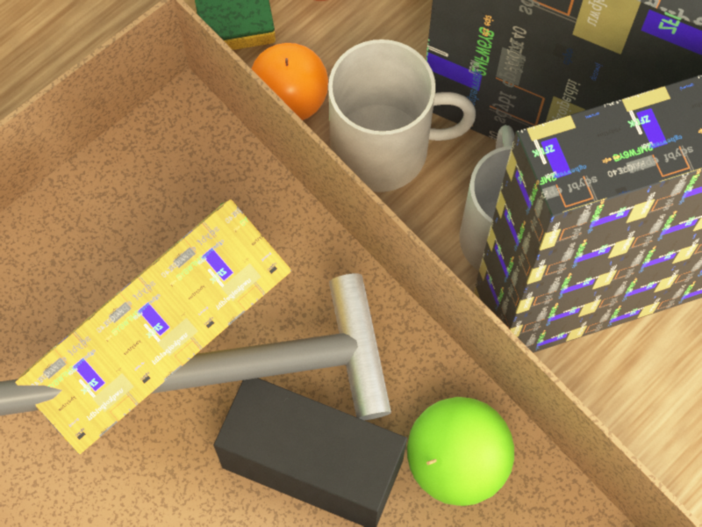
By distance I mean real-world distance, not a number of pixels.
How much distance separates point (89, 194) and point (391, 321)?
0.934ft

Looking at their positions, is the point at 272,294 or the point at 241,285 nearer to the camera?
the point at 241,285

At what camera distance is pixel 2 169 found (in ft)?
3.664

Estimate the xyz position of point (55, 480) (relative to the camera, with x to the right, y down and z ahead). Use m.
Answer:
(-0.236, 0.174, 1.085)

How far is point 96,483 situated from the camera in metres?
1.084

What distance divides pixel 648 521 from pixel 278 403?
297 millimetres

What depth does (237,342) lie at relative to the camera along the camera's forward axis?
1.127 m

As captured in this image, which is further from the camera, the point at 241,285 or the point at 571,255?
the point at 241,285

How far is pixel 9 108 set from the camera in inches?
47.48

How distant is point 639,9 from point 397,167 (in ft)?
0.909

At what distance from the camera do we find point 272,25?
120.7 cm

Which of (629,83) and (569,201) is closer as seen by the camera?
(569,201)

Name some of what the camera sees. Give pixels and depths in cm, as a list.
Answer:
- hammer [271,360]: 101.5 cm
- box [310,451]: 101.0 cm

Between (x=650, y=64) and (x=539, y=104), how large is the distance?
0.140 metres

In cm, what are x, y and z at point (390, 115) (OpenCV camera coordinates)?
(3.5, -13.1, 120.1)

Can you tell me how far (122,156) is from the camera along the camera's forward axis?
118.6 cm

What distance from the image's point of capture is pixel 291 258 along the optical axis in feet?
3.784

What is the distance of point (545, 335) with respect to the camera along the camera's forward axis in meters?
1.089
